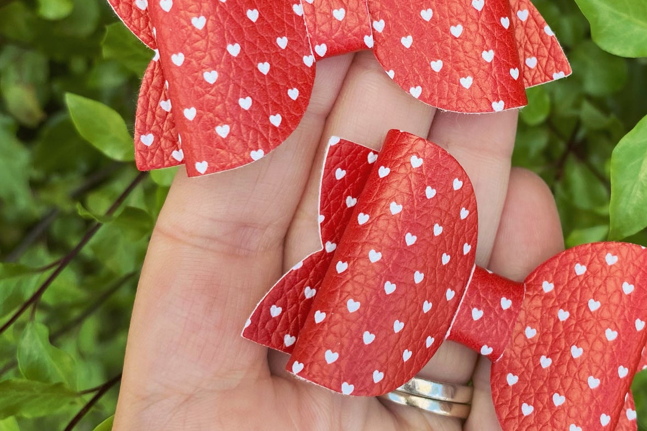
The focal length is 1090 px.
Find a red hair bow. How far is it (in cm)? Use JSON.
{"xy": [313, 16], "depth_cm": 21.5}
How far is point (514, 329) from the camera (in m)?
0.226
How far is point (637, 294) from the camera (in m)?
0.221
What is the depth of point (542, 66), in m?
0.222
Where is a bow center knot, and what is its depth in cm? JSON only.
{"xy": [335, 10], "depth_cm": 21.5}
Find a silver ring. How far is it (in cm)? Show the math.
Location: (429, 404)
Opposite edges: (380, 396), (470, 412)
Size in the image = sqrt((470 - 380)^2 + (412 - 396)^2) = 91 px
Physical size ≈ 2.0 cm
Depth = focal length * physical size / size in the image = 1090 * 2.0 / 91 = 24.0 cm
